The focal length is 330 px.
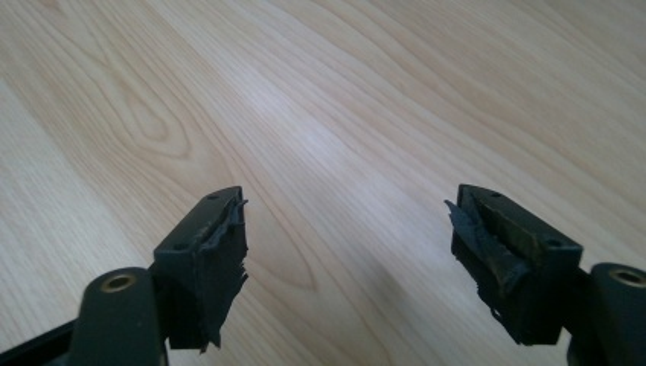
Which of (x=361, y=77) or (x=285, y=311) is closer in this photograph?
(x=285, y=311)

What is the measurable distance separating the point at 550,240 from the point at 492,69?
0.491ft

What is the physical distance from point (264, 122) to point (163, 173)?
4.8 cm

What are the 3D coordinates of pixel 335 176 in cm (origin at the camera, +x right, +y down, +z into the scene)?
(0.6, -0.3, 14.5)

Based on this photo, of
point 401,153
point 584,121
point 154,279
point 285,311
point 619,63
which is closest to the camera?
point 154,279

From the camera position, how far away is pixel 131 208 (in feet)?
0.424

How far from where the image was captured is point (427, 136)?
160 mm

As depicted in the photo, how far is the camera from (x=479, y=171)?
6.08 inches

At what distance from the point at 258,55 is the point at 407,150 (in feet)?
0.297

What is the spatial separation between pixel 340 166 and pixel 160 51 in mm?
110

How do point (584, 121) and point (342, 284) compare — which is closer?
point (342, 284)

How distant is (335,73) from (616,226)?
14.9cm

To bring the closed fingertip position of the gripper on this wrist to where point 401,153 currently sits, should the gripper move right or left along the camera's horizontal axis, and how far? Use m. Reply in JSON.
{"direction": "right", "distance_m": 0.028}

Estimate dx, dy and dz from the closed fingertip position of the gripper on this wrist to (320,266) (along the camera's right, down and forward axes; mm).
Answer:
(-10, 25, 15)

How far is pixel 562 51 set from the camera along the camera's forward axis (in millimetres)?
197

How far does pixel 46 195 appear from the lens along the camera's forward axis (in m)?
0.128

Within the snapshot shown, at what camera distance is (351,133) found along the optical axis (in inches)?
6.15

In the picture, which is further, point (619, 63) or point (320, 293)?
point (619, 63)

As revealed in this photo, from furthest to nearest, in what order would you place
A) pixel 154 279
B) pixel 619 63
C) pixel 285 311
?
1. pixel 619 63
2. pixel 285 311
3. pixel 154 279

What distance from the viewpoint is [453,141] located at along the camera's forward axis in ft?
0.527

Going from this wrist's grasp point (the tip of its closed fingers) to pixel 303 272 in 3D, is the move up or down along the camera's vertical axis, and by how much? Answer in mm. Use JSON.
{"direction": "down", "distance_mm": 27}

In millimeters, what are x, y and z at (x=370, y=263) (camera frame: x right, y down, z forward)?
(19, 31, 130)

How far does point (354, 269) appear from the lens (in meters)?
0.128

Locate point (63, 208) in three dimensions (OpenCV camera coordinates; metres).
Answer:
(-0.100, 0.010, 0.126)

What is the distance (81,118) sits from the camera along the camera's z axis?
0.476 ft

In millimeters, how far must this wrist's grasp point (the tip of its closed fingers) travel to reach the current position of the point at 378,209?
32

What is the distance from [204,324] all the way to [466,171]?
13.0cm
